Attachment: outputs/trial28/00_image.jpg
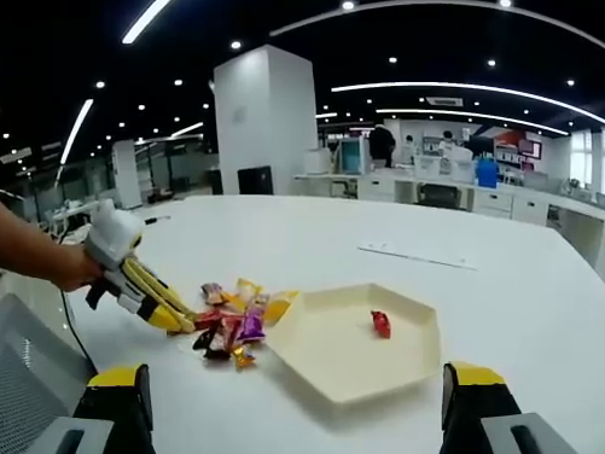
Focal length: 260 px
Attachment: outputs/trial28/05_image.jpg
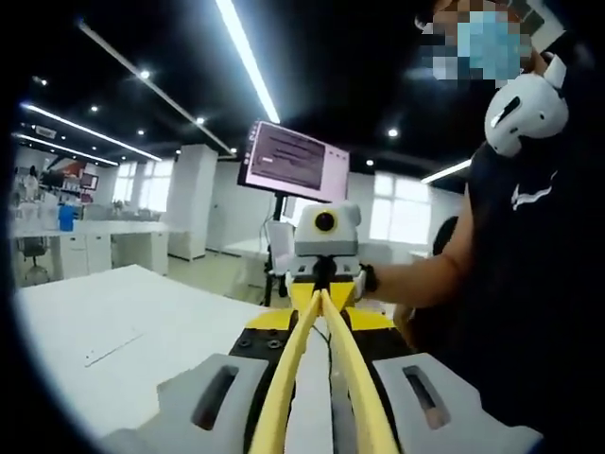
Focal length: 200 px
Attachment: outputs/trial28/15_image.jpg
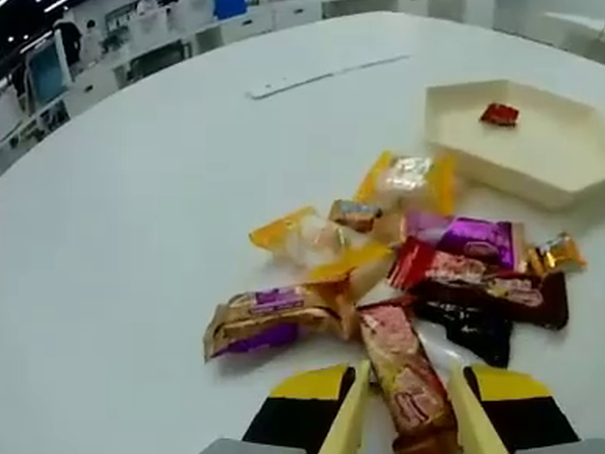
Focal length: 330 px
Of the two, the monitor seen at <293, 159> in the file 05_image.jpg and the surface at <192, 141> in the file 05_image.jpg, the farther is the surface at <192, 141> in the file 05_image.jpg.
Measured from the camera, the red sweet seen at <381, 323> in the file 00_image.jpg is 300 mm away.
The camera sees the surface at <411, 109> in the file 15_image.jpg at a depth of 337 mm.
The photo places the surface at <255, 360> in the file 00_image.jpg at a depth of 274 mm.
